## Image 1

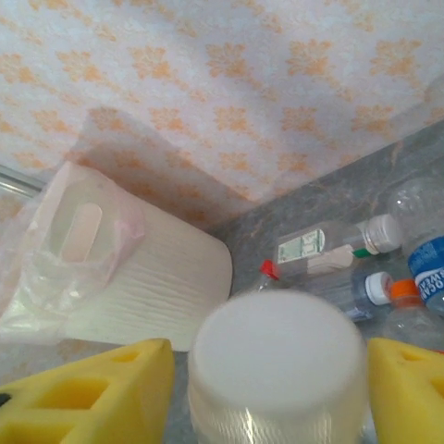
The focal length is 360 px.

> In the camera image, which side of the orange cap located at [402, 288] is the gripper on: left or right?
left
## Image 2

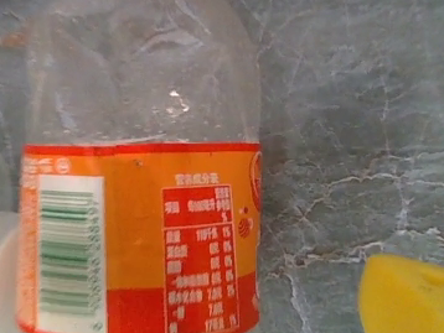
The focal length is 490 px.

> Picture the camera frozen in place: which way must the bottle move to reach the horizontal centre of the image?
right
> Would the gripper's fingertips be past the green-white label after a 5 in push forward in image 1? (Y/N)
N
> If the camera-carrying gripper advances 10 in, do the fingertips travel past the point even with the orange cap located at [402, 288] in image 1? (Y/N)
Y
